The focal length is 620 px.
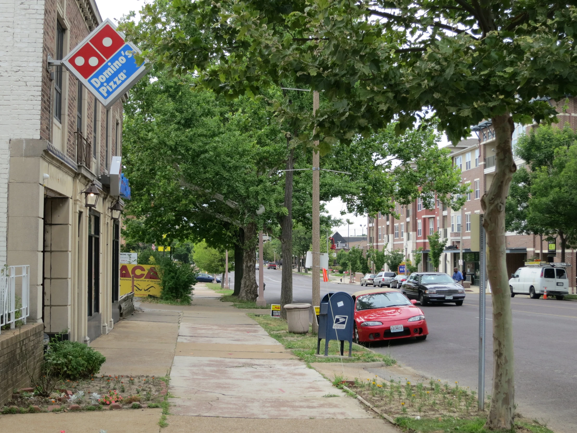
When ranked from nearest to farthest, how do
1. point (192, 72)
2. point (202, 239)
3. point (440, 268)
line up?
point (192, 72) → point (202, 239) → point (440, 268)

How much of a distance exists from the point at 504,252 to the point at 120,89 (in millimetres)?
6996

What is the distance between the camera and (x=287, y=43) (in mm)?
6773

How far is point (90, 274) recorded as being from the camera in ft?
47.1

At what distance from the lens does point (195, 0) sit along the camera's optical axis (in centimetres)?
845

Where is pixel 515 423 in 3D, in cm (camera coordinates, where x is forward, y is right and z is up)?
(670, 246, -224)

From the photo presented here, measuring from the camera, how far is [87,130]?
13414 mm

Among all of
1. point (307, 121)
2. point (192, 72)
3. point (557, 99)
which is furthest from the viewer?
point (192, 72)

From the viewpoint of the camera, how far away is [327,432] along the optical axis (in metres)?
6.51

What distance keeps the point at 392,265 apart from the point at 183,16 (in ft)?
163

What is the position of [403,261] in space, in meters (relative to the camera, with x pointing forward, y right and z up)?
(72.94, 13.51, -5.32)

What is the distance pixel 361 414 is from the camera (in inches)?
291

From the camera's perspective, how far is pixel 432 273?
95.7 ft

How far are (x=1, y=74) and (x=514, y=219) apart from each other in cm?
3698

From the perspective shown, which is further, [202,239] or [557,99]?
[202,239]

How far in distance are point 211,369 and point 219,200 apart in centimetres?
1869

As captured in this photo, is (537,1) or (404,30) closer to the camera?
(537,1)

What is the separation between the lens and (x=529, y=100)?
6441mm

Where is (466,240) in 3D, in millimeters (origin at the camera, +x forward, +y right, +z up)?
(61156, 17571, -2378)

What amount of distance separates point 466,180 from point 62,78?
54311 millimetres

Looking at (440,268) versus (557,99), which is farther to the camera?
(440,268)

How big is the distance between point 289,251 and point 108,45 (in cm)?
1234

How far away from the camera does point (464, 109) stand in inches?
224
